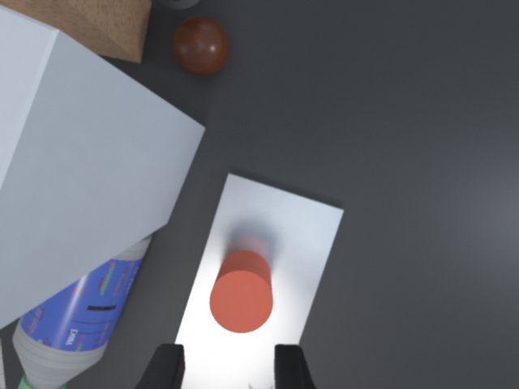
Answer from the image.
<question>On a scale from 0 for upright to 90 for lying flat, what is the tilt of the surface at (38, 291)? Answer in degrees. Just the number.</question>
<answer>0</answer>
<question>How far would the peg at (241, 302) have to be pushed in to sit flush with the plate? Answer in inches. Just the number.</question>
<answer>2</answer>
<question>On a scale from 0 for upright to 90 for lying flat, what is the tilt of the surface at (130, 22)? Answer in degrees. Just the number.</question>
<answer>0</answer>
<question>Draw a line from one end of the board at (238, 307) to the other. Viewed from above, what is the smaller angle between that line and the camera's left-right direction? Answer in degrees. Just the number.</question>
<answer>72</answer>
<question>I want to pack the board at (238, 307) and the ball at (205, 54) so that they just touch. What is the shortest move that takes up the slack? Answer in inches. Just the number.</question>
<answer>3</answer>
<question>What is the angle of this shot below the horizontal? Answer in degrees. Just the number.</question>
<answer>86</answer>
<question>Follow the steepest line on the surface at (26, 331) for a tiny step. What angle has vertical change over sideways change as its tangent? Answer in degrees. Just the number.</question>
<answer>31</answer>
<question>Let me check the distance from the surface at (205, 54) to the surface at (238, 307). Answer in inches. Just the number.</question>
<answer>7</answer>
